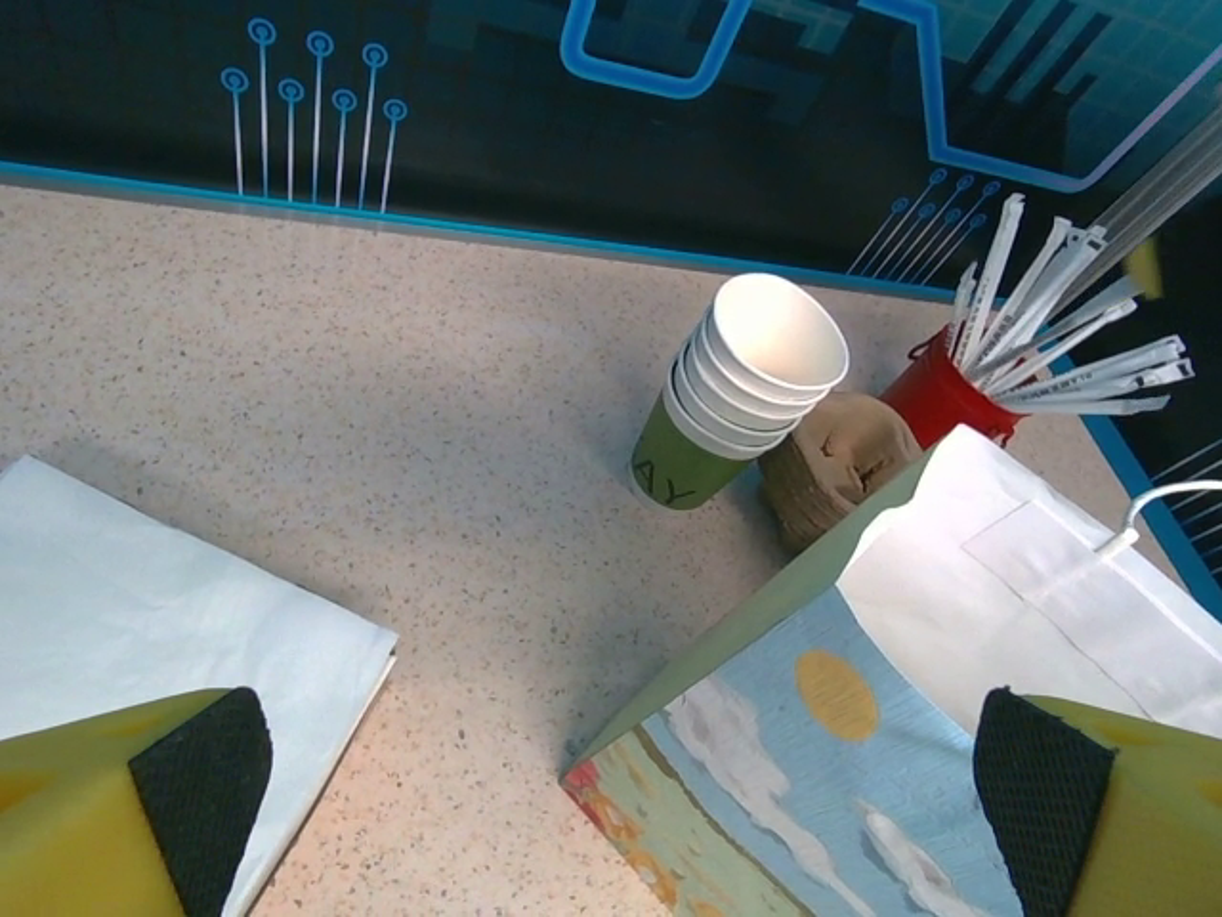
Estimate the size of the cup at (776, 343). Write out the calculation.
Physical size ≈ 8.8 cm
Edges: (732, 277), (813, 398)
Size in pixels = √((813 − 732)² + (398 − 277)²) = 146 px
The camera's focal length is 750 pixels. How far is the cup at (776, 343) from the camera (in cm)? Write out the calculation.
Depth = focal length × physical size ÷ size in pixels = 750 × 8.8 ÷ 146 = 45.2 cm
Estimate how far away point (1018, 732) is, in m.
0.084
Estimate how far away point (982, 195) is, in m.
0.771
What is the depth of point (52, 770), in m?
0.070
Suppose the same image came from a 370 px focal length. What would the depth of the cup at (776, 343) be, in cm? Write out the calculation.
Depth = focal length × physical size ÷ size in pixels = 370 × 8.8 ÷ 146 = 22.3 cm
